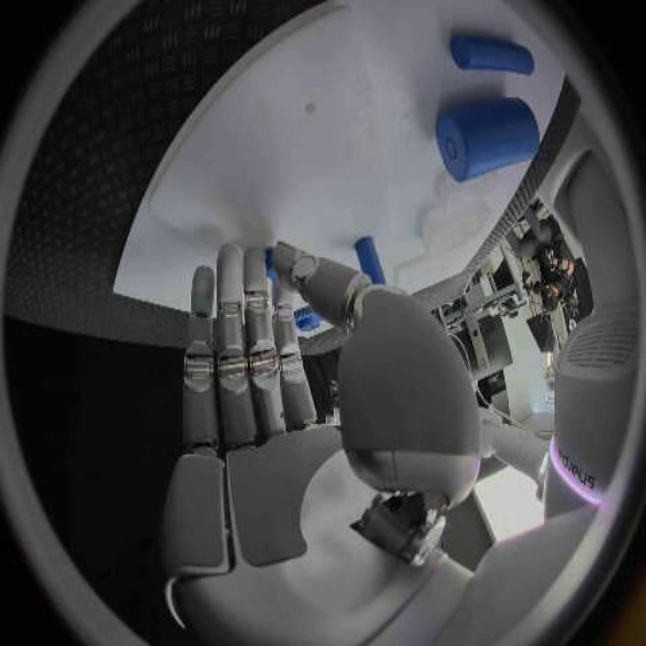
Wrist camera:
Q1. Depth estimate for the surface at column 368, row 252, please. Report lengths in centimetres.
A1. 13.2 centimetres from the camera.

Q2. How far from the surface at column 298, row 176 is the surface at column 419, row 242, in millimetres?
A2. Straight line: 156 millimetres.

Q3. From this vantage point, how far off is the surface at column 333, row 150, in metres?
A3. Around 0.074 metres.

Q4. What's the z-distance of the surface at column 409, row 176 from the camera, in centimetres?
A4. It's roughly 9.9 centimetres from the lens.

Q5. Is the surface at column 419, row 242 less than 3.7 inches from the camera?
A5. no

